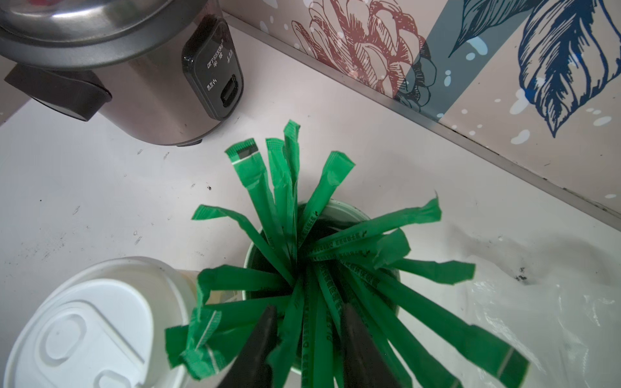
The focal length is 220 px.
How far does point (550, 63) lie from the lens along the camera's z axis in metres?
0.260

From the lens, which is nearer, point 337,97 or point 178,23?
point 178,23

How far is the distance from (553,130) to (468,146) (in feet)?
0.329

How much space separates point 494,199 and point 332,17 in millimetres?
368

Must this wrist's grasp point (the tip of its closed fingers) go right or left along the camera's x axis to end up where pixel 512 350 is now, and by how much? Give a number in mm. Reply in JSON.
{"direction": "right", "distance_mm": 86}

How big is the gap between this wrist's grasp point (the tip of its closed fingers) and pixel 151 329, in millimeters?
80

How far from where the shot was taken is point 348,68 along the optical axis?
40.2 cm

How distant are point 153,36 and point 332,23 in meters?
0.280

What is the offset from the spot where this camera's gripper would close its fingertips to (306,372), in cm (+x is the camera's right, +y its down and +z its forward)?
(-0.2, 2.2, -0.1)

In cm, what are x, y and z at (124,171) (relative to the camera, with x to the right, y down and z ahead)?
(-26.9, -2.7, 31.8)

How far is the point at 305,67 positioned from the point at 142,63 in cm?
26.0

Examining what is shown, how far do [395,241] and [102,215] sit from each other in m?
0.377

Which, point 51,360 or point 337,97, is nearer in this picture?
point 51,360

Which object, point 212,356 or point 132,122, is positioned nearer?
point 212,356

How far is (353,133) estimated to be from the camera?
0.354m

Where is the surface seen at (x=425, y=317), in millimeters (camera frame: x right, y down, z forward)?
(59, 59, 109)

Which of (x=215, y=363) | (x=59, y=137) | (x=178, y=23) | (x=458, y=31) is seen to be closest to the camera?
(x=215, y=363)

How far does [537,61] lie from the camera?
0.869ft

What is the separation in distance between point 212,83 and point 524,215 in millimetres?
468

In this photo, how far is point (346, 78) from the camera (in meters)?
0.404

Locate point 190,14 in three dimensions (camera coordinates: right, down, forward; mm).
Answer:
(-100, -140, 184)

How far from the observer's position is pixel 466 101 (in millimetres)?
344

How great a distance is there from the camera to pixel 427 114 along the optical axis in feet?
1.288

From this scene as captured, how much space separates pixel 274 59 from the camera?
387 millimetres

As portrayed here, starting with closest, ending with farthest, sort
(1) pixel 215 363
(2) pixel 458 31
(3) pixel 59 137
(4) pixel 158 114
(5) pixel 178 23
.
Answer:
(1) pixel 215 363, (5) pixel 178 23, (4) pixel 158 114, (2) pixel 458 31, (3) pixel 59 137

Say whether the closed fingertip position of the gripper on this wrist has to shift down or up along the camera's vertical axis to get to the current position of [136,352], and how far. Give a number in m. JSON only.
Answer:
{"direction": "down", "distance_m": 0.023}

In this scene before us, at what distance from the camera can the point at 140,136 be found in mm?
283
